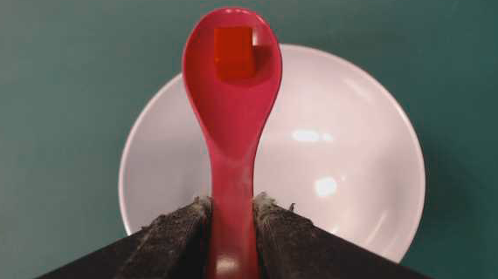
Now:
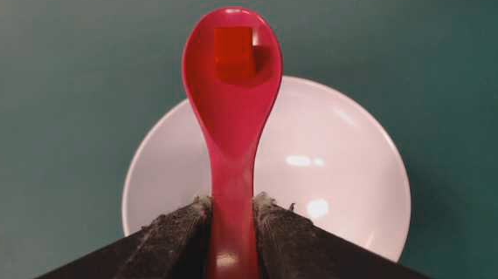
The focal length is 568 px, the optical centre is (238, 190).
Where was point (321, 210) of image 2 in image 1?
[329, 189]
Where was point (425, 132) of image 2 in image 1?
[442, 107]
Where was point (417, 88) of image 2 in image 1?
[433, 60]
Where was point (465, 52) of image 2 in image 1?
[486, 22]
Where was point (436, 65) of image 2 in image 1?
[455, 36]
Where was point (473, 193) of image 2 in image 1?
[492, 174]
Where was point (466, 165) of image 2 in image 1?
[484, 143]
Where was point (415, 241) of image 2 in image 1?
[428, 223]
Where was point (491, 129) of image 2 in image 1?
out of view
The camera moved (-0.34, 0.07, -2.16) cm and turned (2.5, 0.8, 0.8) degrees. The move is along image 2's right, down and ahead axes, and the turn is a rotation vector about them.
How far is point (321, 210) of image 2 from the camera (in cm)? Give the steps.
Match in image 1: (329, 189)
Lens distortion: small
With the camera's turn undone = (329, 189) rotated by (-2.5, -0.8, -0.8) degrees = (321, 213)
Disparity in y = 213 - 210 = 3 px, too small to triangulate
Estimated depth ≈ 35.7 cm
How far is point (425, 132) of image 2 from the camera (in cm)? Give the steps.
Match in image 1: (442, 107)
Lens distortion: small
With the camera's turn undone = (442, 107) rotated by (-2.5, -0.8, -0.8) degrees = (431, 130)
Disparity in x = 431 - 425 = 6 px, too small to triangulate
Estimated depth ≈ 39.1 cm
